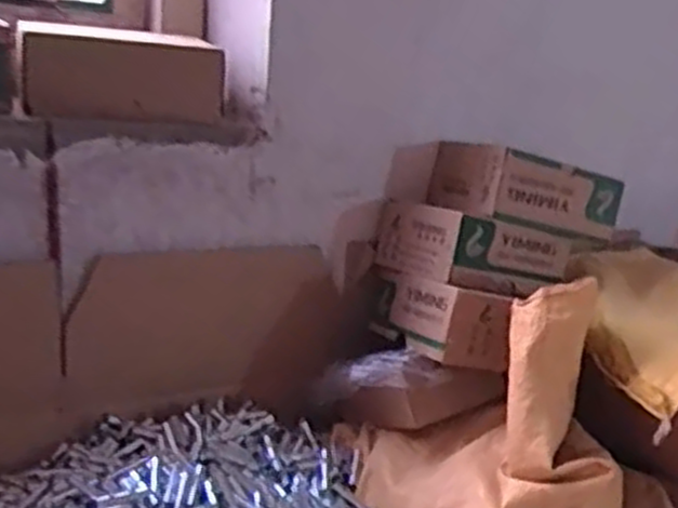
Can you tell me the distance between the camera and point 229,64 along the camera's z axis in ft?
2.861

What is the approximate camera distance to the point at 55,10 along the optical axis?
0.852 metres

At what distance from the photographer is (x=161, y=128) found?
82.3cm

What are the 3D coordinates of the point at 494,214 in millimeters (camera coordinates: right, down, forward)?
(167, -41, 914)

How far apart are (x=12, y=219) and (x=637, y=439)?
627 millimetres

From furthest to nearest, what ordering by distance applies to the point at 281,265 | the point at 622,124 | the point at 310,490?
1. the point at 622,124
2. the point at 281,265
3. the point at 310,490

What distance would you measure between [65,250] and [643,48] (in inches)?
32.23

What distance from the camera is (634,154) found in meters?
1.225

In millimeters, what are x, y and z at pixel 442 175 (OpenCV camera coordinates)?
(117, -85, 963)

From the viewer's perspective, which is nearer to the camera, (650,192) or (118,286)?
(118,286)

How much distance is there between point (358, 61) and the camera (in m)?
0.953

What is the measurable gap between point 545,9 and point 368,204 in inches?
14.23

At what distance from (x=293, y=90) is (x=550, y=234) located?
1.045ft

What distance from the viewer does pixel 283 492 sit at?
800 millimetres

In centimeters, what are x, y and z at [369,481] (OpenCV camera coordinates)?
(3.1, 22.7, 84.0)

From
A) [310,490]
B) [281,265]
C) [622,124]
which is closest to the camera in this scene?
[310,490]

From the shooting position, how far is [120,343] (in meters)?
0.866

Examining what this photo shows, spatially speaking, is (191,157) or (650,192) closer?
(191,157)

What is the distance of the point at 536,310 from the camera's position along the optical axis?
2.582 ft

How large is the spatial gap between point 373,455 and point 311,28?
17.52 inches

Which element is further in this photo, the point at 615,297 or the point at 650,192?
the point at 650,192

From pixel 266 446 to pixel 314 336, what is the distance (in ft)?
0.515

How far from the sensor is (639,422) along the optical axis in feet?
2.765
